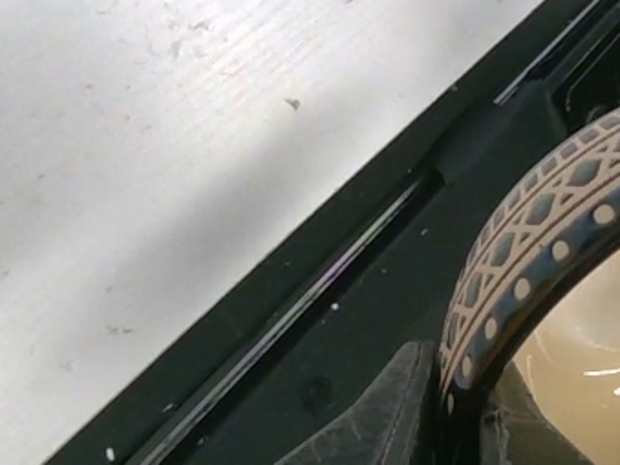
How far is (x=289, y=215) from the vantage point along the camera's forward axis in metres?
0.302

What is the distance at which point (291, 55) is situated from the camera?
0.298 m

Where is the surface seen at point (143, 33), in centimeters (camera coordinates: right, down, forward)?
(-4.9, -6.1, 26.3)

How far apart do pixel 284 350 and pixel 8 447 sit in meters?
0.100

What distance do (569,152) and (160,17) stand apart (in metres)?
0.182

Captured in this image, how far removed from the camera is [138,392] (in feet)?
0.887

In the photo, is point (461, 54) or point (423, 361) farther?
point (461, 54)

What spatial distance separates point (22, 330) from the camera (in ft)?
0.806

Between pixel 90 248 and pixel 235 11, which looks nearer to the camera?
pixel 90 248

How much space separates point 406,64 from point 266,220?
95mm

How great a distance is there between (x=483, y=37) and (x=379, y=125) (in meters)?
0.079

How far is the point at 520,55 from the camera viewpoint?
386 mm

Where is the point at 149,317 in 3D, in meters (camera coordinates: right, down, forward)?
(-0.050, 0.027, 0.270)

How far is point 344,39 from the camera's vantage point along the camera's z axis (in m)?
0.313

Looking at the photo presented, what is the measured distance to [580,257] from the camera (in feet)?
0.316

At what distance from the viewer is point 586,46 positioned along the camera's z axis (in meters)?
0.421

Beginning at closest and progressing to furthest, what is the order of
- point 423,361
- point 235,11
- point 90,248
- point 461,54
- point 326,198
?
point 423,361 → point 90,248 → point 235,11 → point 326,198 → point 461,54

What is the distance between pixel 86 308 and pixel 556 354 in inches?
6.25

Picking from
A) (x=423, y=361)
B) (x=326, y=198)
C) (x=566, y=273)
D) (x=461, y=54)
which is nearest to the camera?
(x=566, y=273)

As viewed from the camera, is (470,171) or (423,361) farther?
(470,171)

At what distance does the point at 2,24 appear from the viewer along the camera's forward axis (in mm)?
239

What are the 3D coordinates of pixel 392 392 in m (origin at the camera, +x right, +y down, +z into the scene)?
(0.012, 0.023, 0.114)
